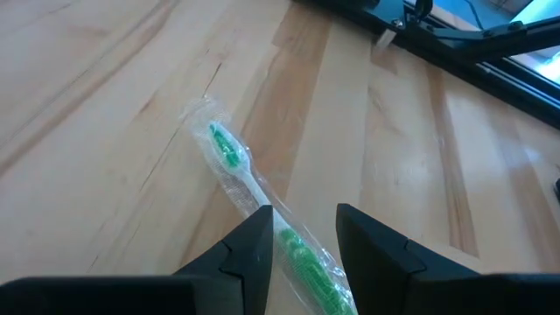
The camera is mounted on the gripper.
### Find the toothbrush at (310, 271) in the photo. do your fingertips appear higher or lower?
higher

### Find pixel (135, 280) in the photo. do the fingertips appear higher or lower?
higher

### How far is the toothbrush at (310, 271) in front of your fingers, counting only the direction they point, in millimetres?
6 mm

